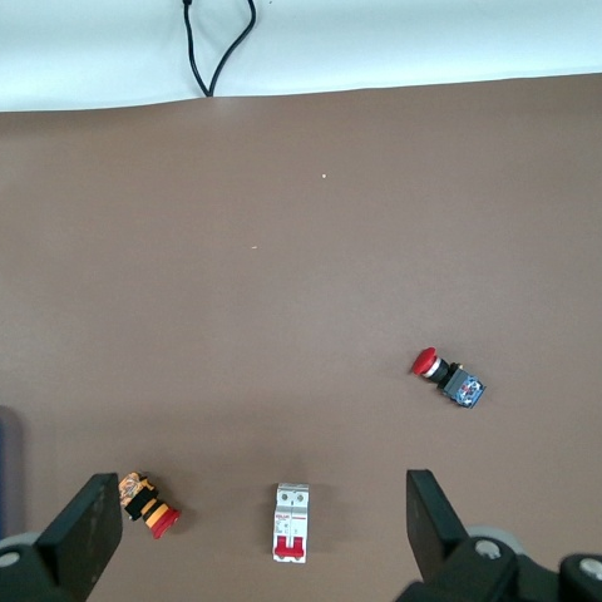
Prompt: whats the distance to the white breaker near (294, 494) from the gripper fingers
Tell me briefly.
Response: 40.7 cm from the fingertips.

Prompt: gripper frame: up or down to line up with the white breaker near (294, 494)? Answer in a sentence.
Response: The gripper should go down.

